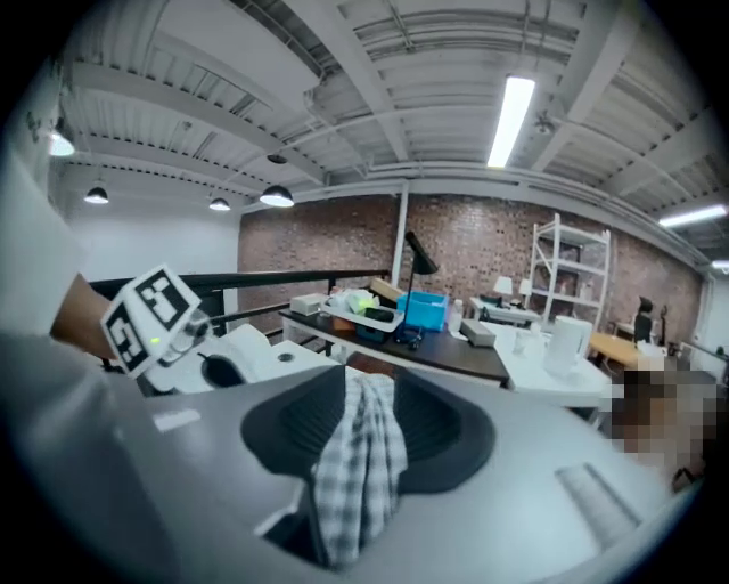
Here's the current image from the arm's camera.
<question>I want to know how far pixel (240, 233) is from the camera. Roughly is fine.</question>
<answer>about 5.3 meters</answer>
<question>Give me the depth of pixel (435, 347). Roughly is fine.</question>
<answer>about 0.7 meters</answer>
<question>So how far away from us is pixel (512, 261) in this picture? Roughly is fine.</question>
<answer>about 2.2 meters</answer>
